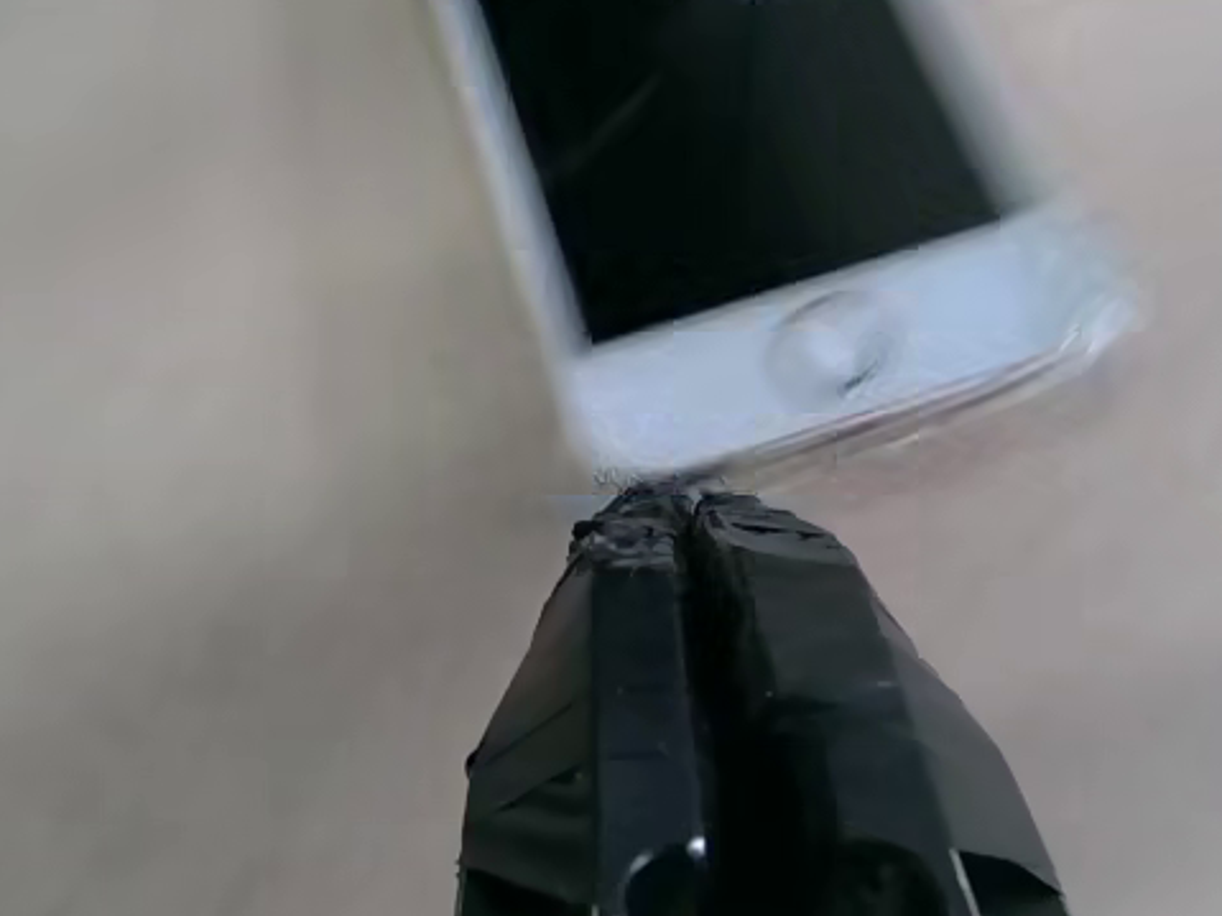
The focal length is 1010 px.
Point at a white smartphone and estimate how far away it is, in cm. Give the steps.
Pixel: (758, 276)
Edges: (490, 182), (964, 32)
Size in the image = sqrt((964 - 490)**2 + (182 - 32)**2) = 497 px
Actual size ~ 5.8 cm
Distance from the camera = focal length * actual size / size in the image = 1010 * 5.8 / 497 = 11.8 cm
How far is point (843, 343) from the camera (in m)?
0.103
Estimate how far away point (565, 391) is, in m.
0.108
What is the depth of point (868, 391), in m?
0.102
